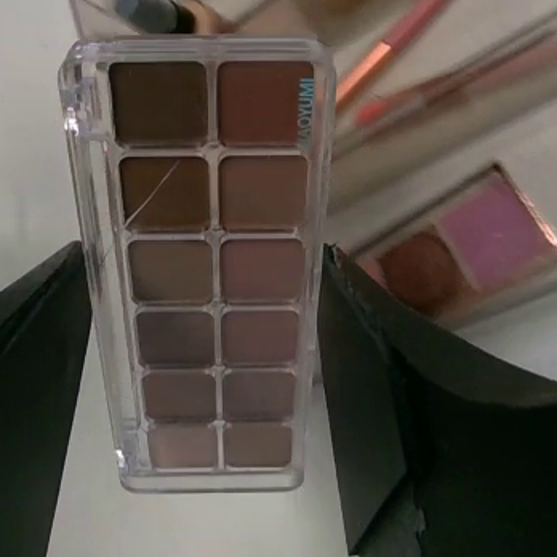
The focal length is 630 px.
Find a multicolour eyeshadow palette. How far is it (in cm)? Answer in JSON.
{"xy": [199, 135], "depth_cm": 12.0}
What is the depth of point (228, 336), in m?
0.141
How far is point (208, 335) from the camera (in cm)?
14.1
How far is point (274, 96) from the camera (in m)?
0.118
